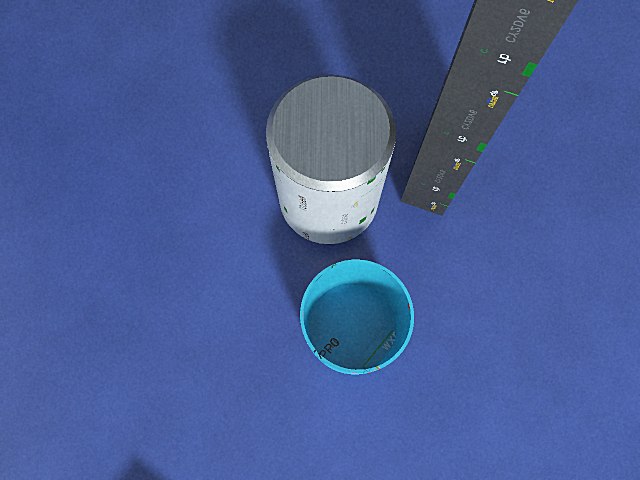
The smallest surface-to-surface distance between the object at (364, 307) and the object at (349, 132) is 2.6 cm.
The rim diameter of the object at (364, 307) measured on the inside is 6.5 cm.
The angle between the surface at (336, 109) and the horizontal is 0 degrees.
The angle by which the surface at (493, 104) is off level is 90 degrees.
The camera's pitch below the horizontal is 73 degrees.
